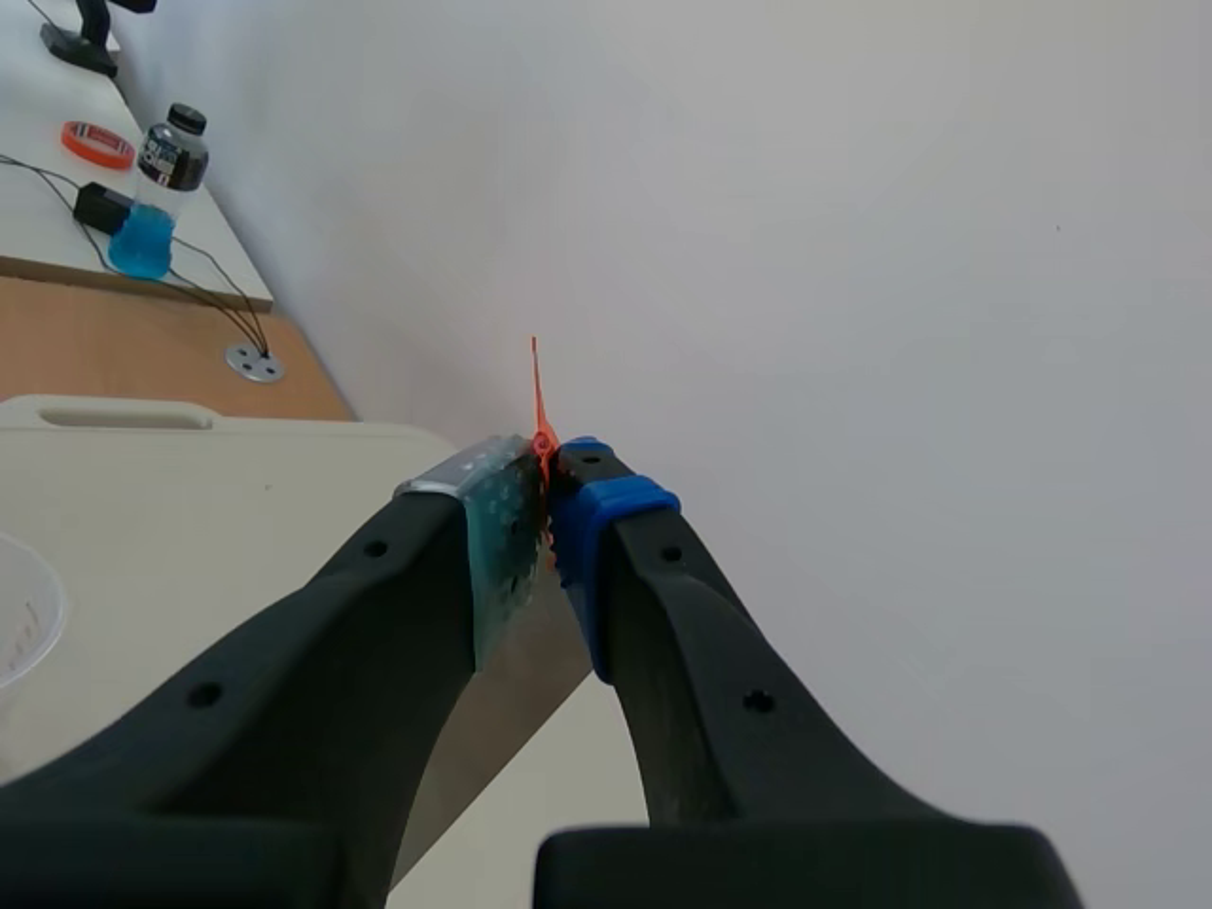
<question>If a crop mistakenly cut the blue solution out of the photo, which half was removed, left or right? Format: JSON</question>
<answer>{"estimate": "left"}</answer>
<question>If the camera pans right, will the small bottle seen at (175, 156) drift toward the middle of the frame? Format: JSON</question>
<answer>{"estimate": "no"}</answer>
